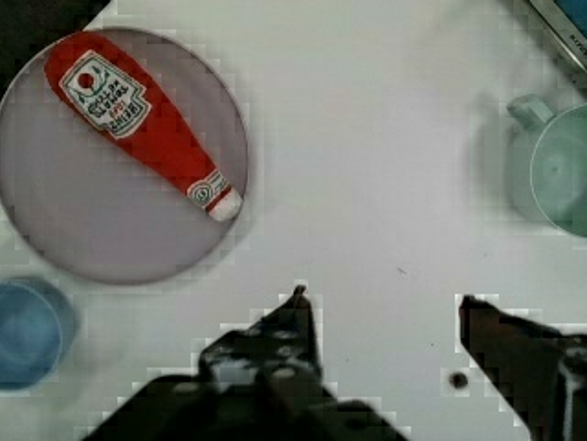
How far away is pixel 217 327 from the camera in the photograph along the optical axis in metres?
0.56

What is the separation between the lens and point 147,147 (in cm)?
50.7

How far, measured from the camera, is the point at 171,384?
102 millimetres

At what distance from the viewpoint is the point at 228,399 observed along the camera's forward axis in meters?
0.11

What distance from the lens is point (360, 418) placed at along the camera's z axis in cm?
8.5

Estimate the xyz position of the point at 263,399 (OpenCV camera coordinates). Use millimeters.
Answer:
(-6, 33, 104)

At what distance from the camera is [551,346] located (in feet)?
0.45

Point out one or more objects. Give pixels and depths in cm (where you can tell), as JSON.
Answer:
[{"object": "grey plate", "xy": [66, 228]}, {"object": "ketchup bottle", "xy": [143, 118], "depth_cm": 50.3}]

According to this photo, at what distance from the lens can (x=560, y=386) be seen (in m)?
0.13

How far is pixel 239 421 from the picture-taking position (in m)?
0.10
